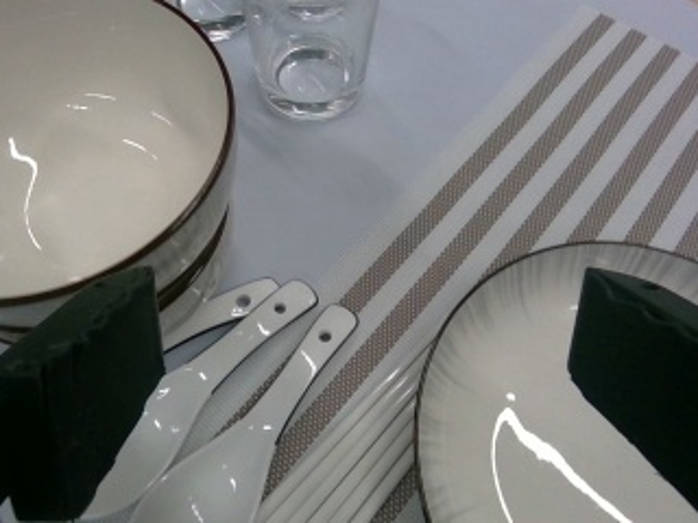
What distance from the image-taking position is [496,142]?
27.8 cm

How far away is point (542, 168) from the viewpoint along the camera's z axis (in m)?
0.272

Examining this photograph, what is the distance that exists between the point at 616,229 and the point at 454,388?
12.7 cm

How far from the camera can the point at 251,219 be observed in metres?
0.250

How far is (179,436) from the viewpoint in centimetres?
19.5

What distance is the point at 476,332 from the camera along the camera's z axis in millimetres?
214

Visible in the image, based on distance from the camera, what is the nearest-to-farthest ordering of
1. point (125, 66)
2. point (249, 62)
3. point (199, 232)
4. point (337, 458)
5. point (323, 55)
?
point (199, 232)
point (125, 66)
point (337, 458)
point (323, 55)
point (249, 62)

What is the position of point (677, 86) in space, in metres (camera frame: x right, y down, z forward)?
(0.202, -0.109, 0.303)

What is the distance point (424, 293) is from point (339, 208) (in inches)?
2.52

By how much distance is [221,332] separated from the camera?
0.215 metres

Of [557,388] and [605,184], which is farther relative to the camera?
[605,184]

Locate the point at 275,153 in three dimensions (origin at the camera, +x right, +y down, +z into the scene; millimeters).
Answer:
(-42, -62, 269)

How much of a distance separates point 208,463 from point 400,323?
0.344 ft

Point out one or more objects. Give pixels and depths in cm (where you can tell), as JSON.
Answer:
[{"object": "ribbed plate", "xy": [537, 434], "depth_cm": 21.1}, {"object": "spoons", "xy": [232, 434], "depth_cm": 19.4}, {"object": "bowls", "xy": [35, 164]}]

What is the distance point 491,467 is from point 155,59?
0.211 m

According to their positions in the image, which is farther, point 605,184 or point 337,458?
point 605,184

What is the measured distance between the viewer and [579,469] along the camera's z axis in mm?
206

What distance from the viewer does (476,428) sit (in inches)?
8.30
